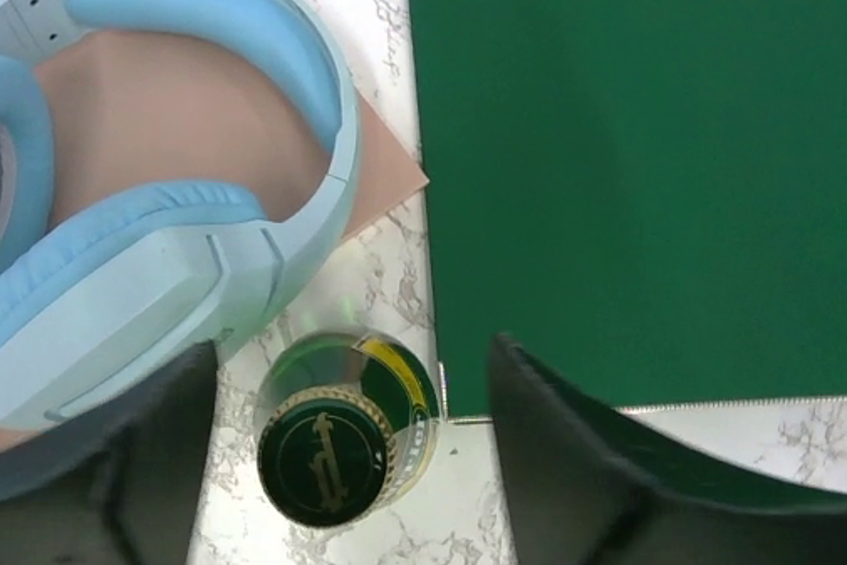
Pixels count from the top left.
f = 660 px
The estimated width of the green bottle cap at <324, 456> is 26 mm.
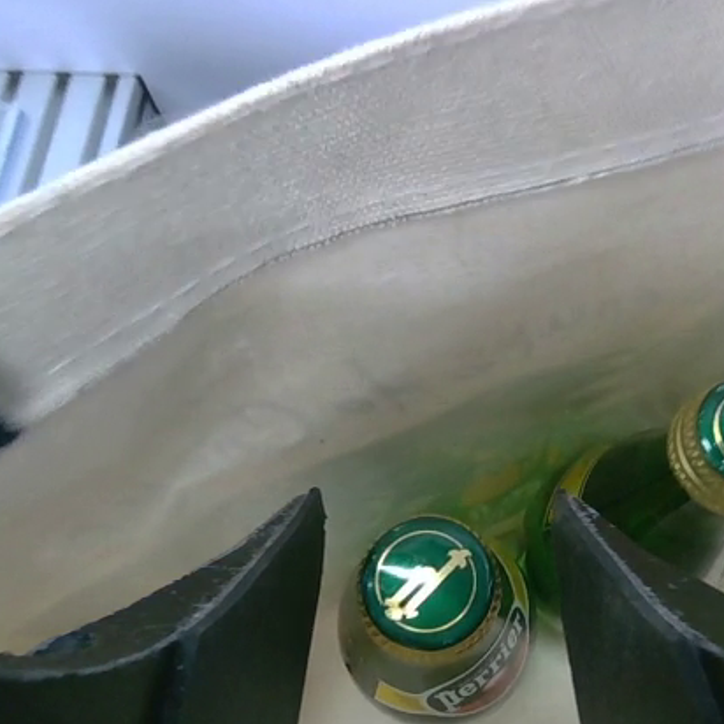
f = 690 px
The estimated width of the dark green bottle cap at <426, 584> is 25 mm.
